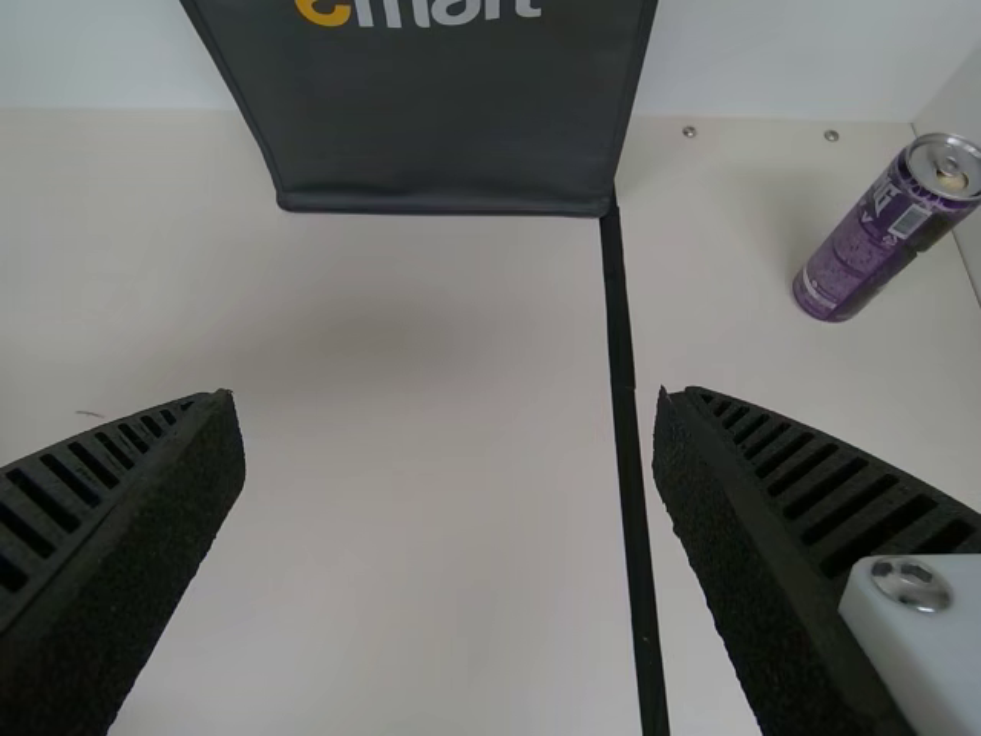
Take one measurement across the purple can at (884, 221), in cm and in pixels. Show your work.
Real size ≈ 5.2 cm
Edges: (862, 199), (917, 254)
Size in the image = √((917 − 862)² + (254 − 199)²) = 78 px
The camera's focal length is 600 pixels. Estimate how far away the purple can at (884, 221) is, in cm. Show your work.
Depth = focal length × real size ÷ size in the image = 600 × 5.2 ÷ 78 = 40.0 cm
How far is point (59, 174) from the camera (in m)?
0.543
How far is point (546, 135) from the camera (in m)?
0.460
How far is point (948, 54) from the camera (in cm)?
52.5
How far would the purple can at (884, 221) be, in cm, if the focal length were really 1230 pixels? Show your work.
Depth = focal length × real size ÷ size in the image = 1230 × 5.2 ÷ 78 = 82.0 cm
